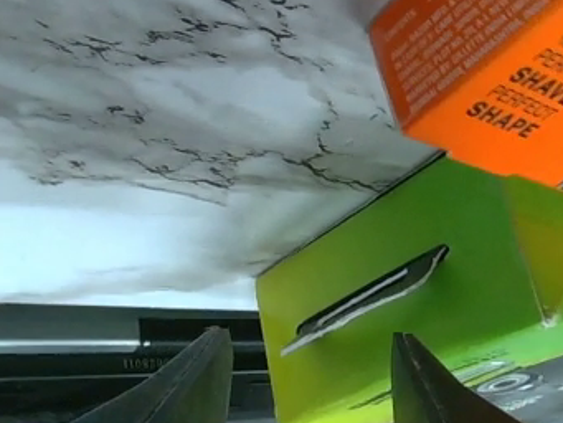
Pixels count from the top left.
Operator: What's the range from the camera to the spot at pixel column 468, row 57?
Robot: approximately 10.8 centimetres
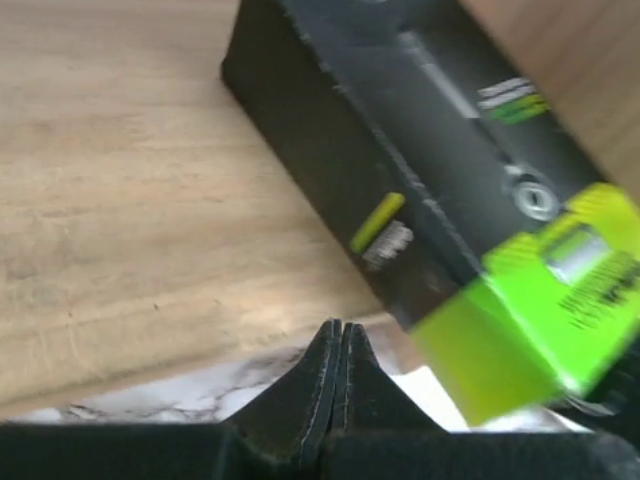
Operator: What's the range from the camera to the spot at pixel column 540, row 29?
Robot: approximately 29.0 centimetres
